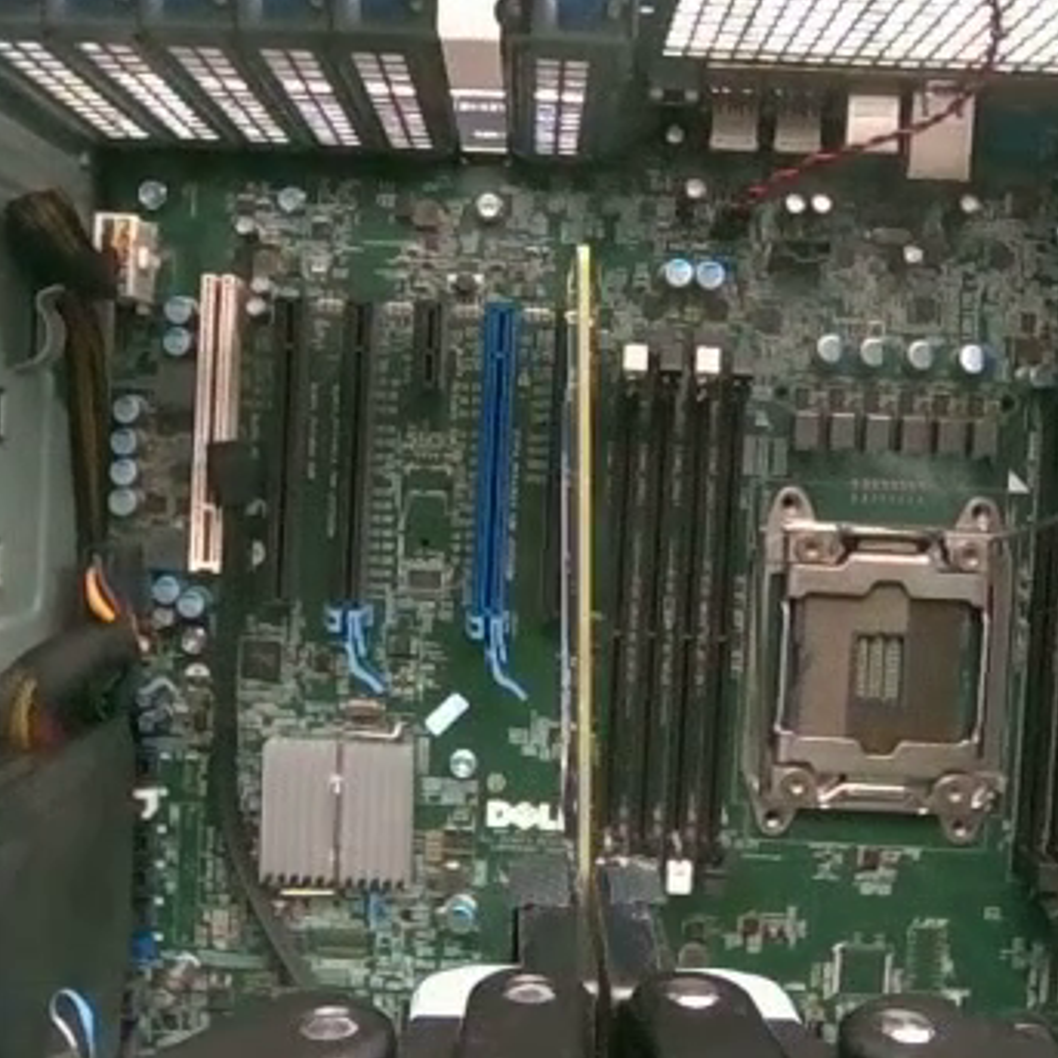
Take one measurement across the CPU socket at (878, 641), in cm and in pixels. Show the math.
Actual span ≈ 8.3 cm
Edge pixels: (871, 808), (883, 528)
Apparent span = √((883 - 871)² + (808 - 528)²) = 280 px
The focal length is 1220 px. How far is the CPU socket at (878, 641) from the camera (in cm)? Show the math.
Distance from the camera = focal length × actual span / apparent span = 1220 × 8.3 / 280 = 36.2 cm
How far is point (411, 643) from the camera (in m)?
0.362
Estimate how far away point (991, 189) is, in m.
0.355
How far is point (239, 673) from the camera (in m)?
0.364
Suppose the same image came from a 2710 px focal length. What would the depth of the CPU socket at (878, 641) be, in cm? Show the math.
Distance from the camera = focal length × actual span / apparent span = 2710 × 8.3 / 280 = 80.3 cm
